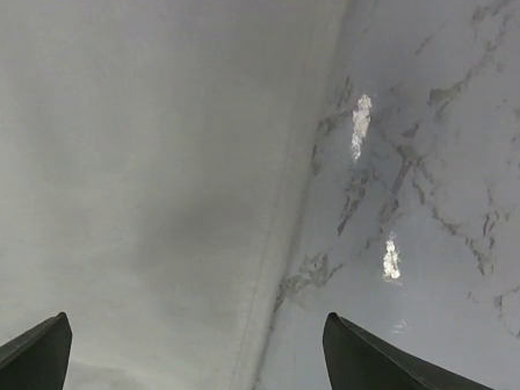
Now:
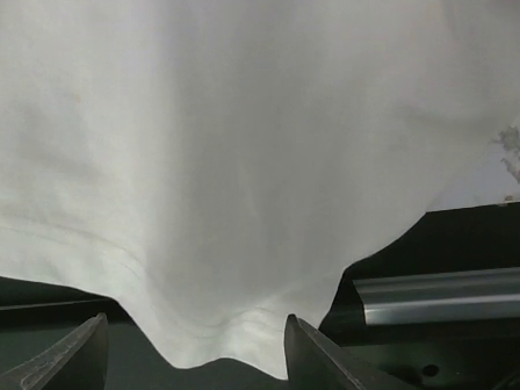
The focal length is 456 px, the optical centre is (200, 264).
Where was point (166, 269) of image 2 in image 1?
out of view
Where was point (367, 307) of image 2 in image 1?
out of view
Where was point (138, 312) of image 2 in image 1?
out of view
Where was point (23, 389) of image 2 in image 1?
on the gripper
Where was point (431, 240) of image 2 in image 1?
out of view
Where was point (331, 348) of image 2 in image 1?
on the gripper
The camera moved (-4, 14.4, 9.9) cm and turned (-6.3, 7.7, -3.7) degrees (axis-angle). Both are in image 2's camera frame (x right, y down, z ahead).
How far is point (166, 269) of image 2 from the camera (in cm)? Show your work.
In image 1: out of view, so can't triangulate
Depth ≈ 17.5 cm
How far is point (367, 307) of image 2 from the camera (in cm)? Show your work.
In image 1: out of view, so can't triangulate
Depth ≈ 17.9 cm
